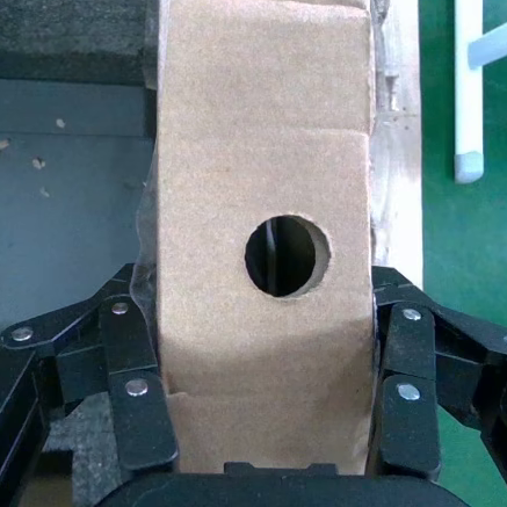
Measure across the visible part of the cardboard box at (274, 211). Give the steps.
Actual span ≈ 4.8 cm
Endpoints: (158, 211), (368, 211)
Apparent span = 368 − 158 = 210 px
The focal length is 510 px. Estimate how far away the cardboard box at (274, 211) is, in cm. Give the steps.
Distance = focal length × actual span / apparent span = 510 × 4.8 / 210 = 11.7 cm
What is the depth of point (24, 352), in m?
0.102
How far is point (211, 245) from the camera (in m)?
0.114
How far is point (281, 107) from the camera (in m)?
0.116
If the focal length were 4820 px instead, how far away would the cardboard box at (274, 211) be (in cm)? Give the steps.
Distance = focal length × actual span / apparent span = 4820 × 4.8 / 210 = 110.2 cm
